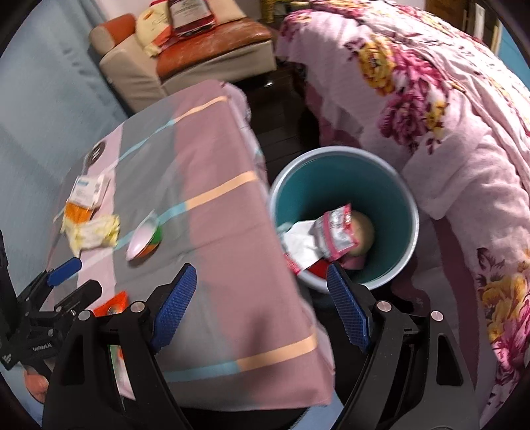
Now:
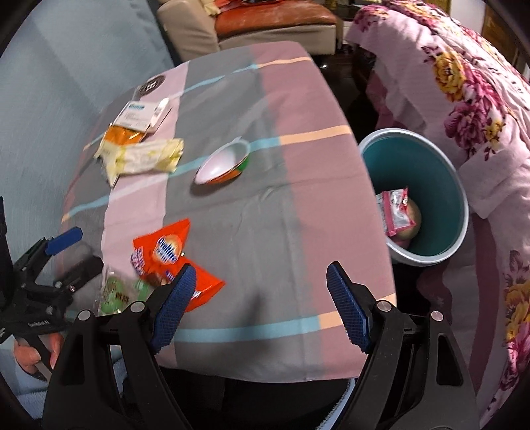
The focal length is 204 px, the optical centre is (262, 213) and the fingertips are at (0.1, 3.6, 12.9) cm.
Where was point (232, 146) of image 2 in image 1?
[148, 220]
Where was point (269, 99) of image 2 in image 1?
[179, 160]
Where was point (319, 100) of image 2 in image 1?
[224, 148]
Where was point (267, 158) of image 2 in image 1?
[177, 225]
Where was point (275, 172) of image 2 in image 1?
[184, 239]
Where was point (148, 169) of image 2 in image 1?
[98, 244]
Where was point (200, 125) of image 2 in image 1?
[129, 198]
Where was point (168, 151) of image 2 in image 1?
[107, 228]
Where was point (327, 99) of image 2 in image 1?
[231, 145]
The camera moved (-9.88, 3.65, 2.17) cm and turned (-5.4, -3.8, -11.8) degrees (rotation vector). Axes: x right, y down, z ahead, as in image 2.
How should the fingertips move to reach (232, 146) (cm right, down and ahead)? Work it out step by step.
Match in image 1: (148, 220)
Lens distortion: too large to triangulate
Depth ≈ 23.4 cm
Right of the camera ≈ -3.6 cm
Down from the camera ≈ -8.1 cm
Offset = (right, down, depth) - fingertips = (-3.6, -8.1, 23.4) - (0.1, 3.6, 12.9) = (-3.7, -11.7, 10.5) cm
Is that point where the fingertips would close? no
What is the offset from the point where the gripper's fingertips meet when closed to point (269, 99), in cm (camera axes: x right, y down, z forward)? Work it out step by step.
Match in image 1: (179, 160)
Lens distortion: too large to triangulate
Depth ≈ 27.4 cm
Right of the camera ≈ 1.1 cm
Down from the camera ≈ -17.3 cm
Offset = (right, down, depth) - fingertips = (1.1, -17.3, 27.4) - (0.1, 3.6, 12.9) = (1.0, -20.9, 14.5) cm
Is that point where the fingertips would close? no
